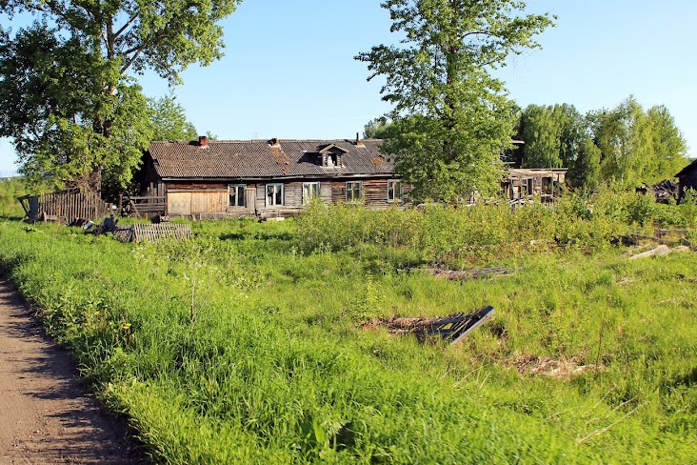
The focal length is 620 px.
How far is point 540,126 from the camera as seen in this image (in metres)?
67.4

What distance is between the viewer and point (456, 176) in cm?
2233

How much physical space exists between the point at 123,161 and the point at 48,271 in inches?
782

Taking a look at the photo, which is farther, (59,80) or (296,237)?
(59,80)

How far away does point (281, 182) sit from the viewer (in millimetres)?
37047

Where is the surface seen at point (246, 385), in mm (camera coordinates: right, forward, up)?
(-963, 5869, -1436)

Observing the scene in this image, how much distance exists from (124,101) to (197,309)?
24.1 metres

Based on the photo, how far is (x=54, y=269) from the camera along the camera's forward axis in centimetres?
1189

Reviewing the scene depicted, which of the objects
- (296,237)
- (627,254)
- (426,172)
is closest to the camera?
(627,254)

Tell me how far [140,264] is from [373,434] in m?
9.71

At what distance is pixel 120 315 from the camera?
8.15 metres

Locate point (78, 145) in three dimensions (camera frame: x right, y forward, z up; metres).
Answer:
(-12.37, 28.30, 3.99)

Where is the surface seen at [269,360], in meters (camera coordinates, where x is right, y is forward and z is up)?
(-0.82, 6.52, -1.34)

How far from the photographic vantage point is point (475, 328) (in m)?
8.92

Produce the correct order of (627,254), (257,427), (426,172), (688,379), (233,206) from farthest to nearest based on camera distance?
(233,206), (426,172), (627,254), (688,379), (257,427)

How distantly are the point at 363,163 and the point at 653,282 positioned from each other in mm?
28468

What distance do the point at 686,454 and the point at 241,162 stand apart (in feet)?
109

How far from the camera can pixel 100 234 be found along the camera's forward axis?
72.6 feet

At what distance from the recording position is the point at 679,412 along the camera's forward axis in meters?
6.14

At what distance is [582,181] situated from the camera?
64.0 m

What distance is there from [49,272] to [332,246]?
7670 millimetres

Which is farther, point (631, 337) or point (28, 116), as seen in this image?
point (28, 116)

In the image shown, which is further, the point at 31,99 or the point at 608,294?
the point at 31,99
